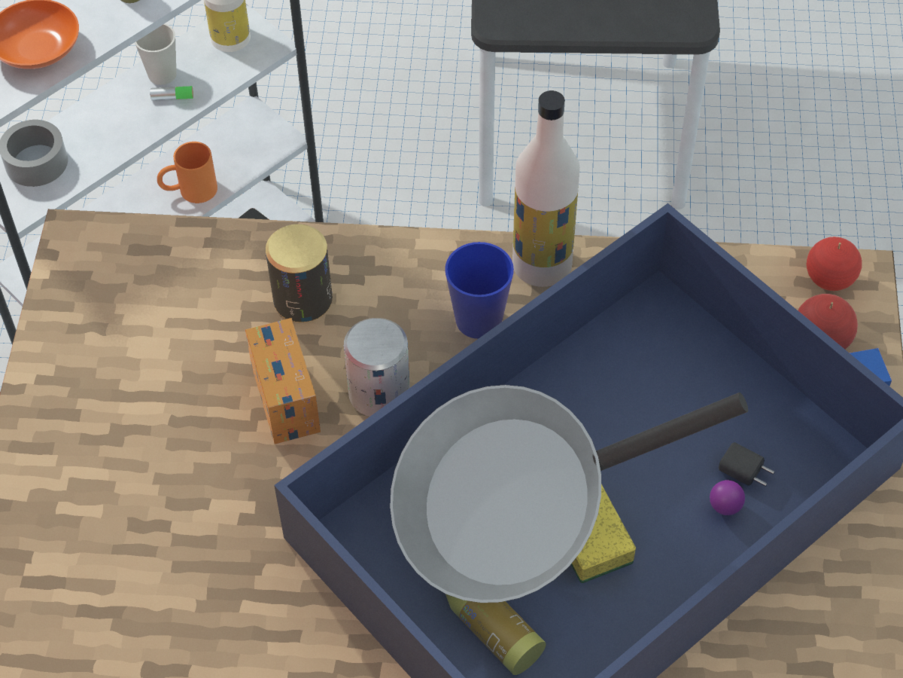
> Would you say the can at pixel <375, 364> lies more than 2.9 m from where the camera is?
no
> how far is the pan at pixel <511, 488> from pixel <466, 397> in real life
0.11 m
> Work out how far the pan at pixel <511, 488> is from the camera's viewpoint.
1.90 m
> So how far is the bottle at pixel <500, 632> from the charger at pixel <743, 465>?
0.36 m
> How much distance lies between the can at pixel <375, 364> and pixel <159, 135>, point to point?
1.03 m
